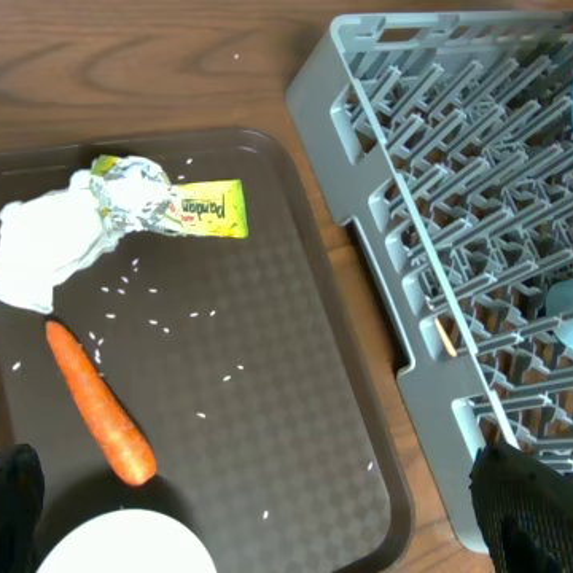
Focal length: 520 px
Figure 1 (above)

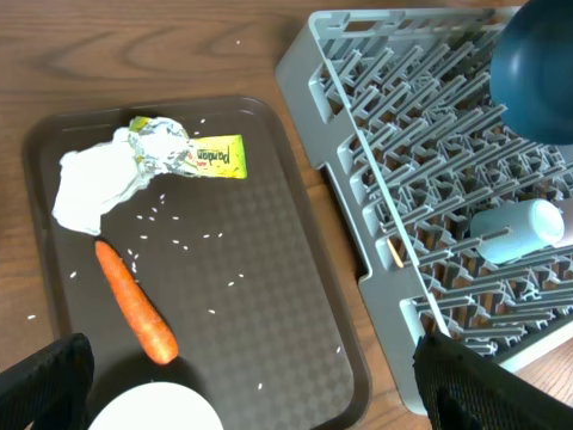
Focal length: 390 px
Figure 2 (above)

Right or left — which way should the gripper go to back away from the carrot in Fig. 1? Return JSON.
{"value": "right"}
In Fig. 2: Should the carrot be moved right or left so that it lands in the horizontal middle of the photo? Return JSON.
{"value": "right"}
